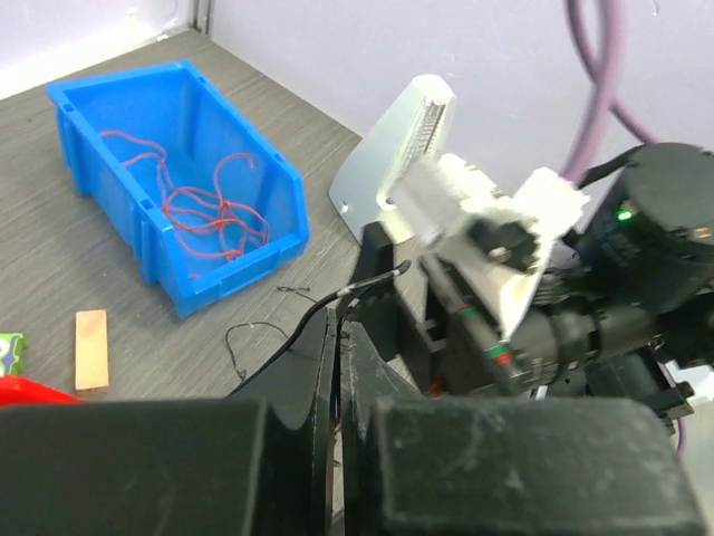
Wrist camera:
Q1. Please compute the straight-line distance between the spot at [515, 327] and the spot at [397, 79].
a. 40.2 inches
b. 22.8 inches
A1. b. 22.8 inches

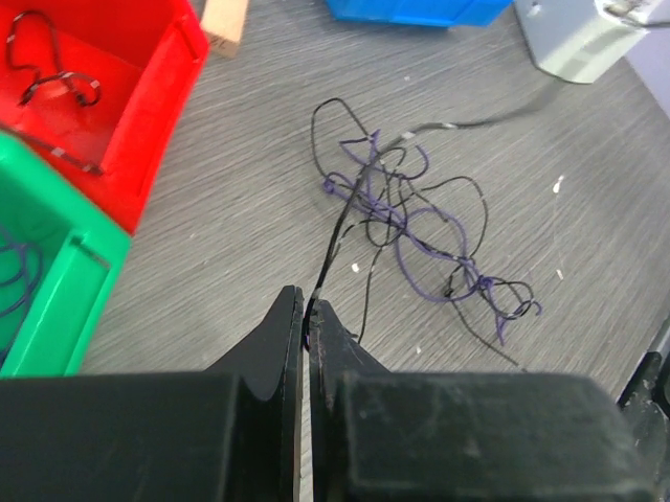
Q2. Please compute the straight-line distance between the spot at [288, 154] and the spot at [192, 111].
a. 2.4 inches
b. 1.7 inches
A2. a. 2.4 inches

